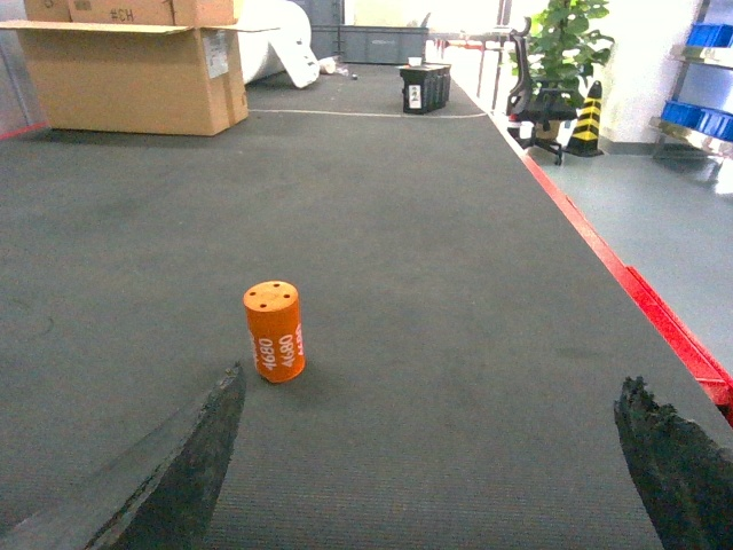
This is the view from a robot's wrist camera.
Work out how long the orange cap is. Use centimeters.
9.1 centimetres

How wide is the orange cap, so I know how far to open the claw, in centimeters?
4.2 centimetres

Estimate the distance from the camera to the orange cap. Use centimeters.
38.0 centimetres

